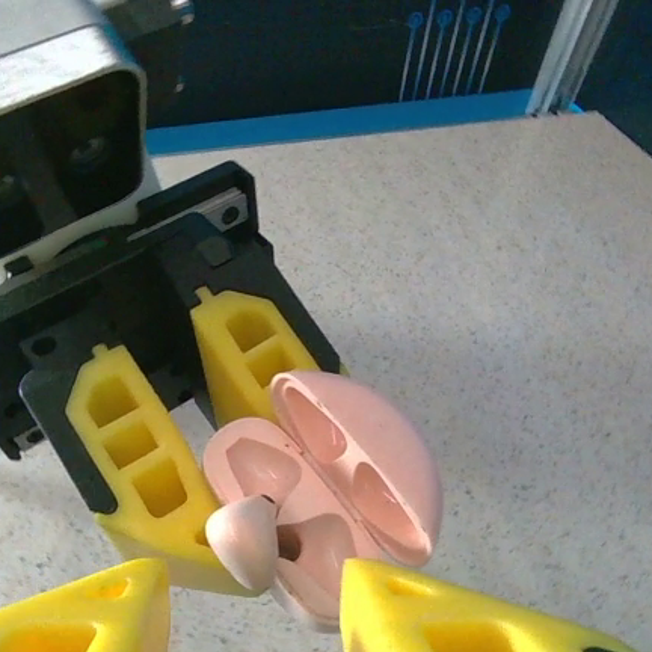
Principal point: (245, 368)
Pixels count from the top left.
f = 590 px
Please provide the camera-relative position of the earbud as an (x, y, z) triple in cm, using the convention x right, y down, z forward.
(0.0, 3.1, 10.8)

